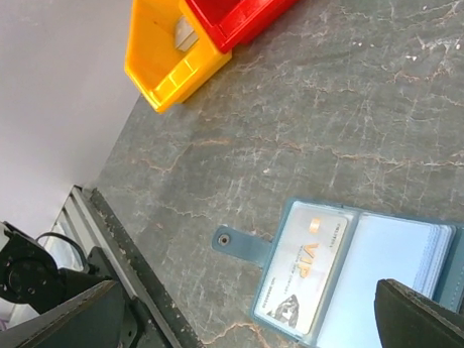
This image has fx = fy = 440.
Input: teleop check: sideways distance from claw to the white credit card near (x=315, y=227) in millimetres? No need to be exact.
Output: Maybe 48 mm right.
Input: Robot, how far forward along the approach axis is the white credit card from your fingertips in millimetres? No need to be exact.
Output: 129 mm or so.
